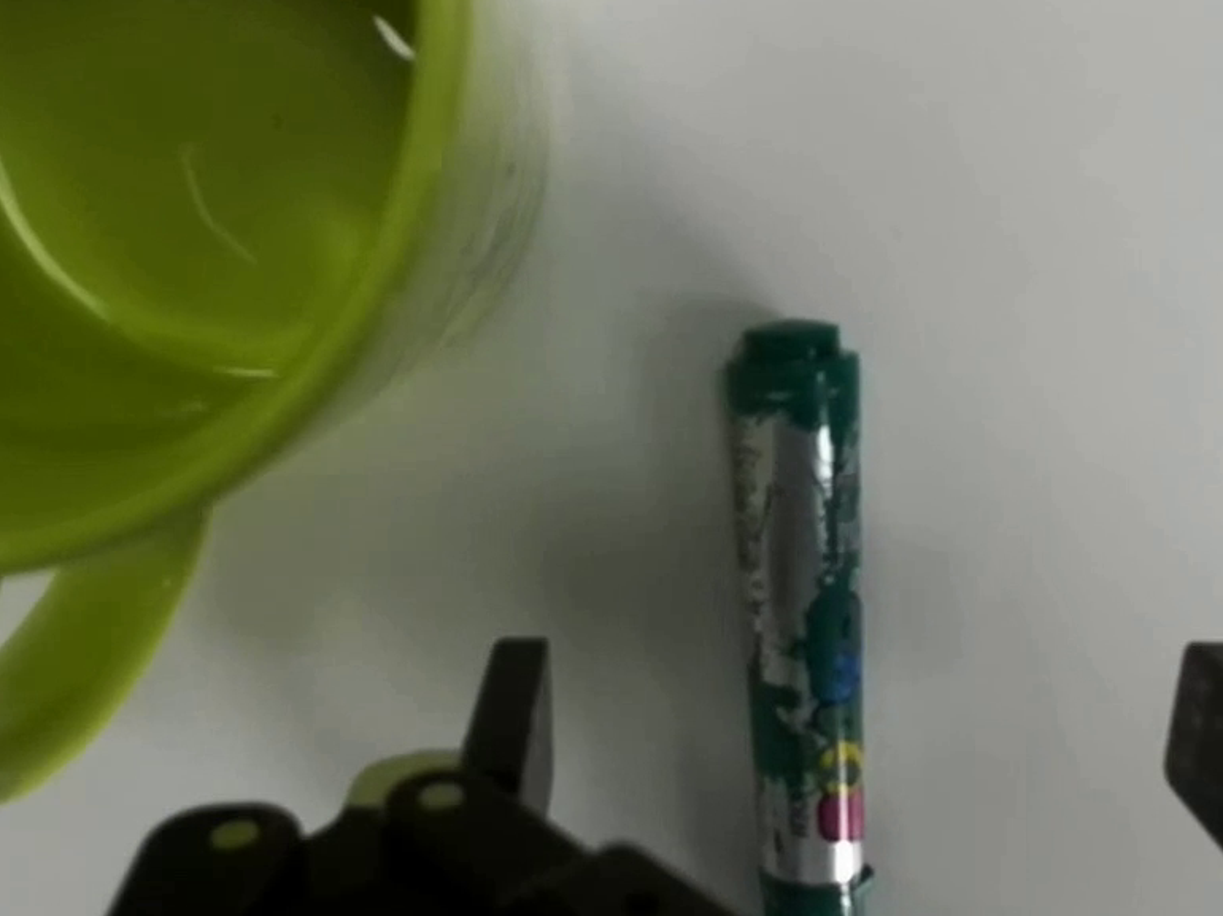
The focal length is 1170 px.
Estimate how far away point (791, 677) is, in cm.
17.7
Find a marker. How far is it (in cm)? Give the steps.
Pixel: (801, 600)
Opposite edges: (749, 633), (862, 631)
Apparent size = √((862 − 749)² + (633 − 631)²) = 113 px
Physical size ≈ 1.7 cm
Distance from the camera = focal length × physical size / apparent size = 1170 × 1.7 / 113 = 17.6 cm
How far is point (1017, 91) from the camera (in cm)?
17.2
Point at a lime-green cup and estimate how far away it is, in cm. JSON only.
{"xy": [377, 310], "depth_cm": 8.5}
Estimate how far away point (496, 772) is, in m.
0.125
